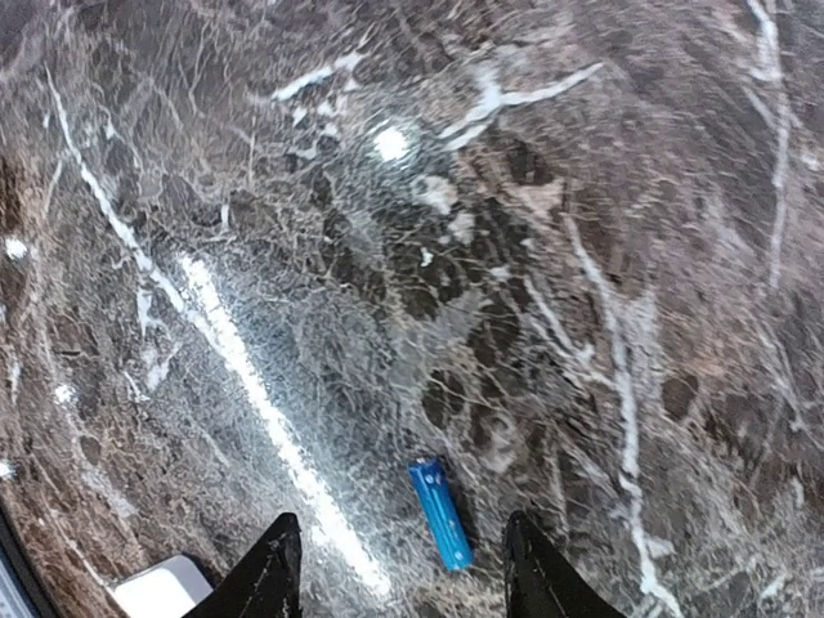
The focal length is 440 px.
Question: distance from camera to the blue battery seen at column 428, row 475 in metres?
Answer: 0.138 m

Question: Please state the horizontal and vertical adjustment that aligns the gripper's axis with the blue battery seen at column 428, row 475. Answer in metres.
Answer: right by 0.009 m / down by 0.022 m

